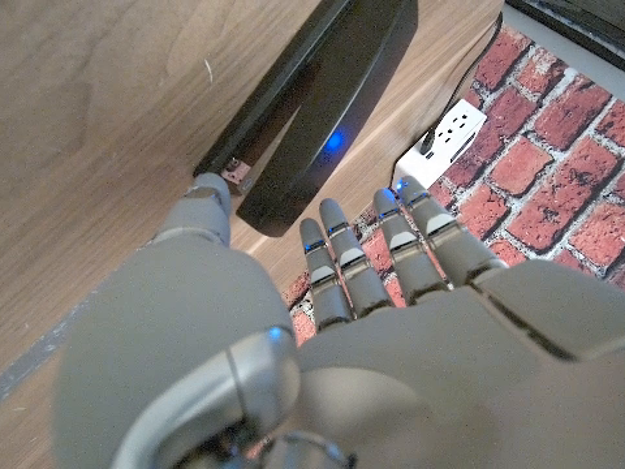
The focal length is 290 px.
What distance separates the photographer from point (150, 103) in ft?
0.447

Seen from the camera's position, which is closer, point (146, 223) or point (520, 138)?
point (146, 223)

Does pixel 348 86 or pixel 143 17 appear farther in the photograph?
pixel 348 86

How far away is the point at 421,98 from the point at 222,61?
0.856 feet

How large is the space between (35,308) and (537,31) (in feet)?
6.637

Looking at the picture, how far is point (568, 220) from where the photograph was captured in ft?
1.341

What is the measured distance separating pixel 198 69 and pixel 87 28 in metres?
0.043

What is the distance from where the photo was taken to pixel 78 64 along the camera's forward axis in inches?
4.36

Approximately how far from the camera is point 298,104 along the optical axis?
17.6 centimetres

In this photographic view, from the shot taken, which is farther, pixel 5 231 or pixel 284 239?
pixel 284 239

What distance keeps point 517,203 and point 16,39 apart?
1.731ft

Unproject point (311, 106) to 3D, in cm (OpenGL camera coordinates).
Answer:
(0.0, 6.3, -15.8)

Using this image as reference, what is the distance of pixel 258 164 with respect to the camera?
0.175 m

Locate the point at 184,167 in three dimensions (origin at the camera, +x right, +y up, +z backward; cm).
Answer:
(-7.3, 3.5, -17.1)

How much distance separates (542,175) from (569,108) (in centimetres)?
10.8

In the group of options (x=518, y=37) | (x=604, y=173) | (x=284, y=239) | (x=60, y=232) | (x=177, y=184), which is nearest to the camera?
(x=60, y=232)

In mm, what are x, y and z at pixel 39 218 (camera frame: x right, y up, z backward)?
(-122, 7, -136)

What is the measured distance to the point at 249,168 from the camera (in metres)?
0.189

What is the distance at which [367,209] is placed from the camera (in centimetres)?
46.7

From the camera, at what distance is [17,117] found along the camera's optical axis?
109mm

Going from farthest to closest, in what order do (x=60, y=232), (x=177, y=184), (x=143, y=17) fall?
(x=177, y=184), (x=60, y=232), (x=143, y=17)

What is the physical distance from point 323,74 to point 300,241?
22.6 centimetres

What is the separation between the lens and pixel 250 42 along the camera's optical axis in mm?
149
